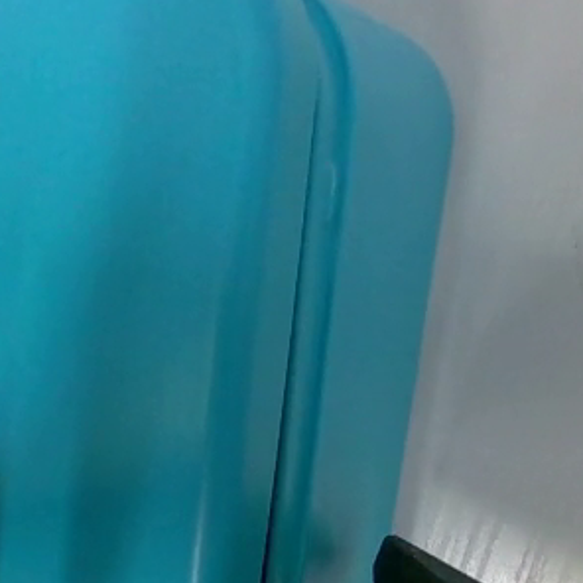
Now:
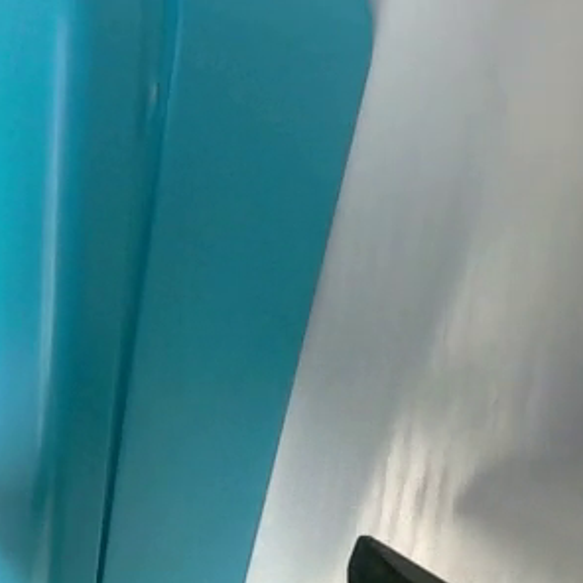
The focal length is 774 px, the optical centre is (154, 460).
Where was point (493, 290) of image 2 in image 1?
[555, 439]
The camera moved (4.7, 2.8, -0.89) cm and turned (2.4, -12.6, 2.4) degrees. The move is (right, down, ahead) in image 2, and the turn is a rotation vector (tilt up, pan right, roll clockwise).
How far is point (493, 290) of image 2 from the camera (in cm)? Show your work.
Same point in image 1: (555, 439)
Lens distortion: small
Without the rotation = (555, 439) rotated by (-2.4, 12.6, -2.4) degrees = (802, 447)
Shift in x = 802 - 493 = 309 px
Pixels from centre = 802 - 154 = 648 px
Depth = (focal length · move right - pixels from centre · move ahead) / shift = (774 · 4.7 - 648 · (-0.89)) / 309 = (3637.8 - (-576.72)) / 309 = 4214.52 / 309 = 13.6 cm
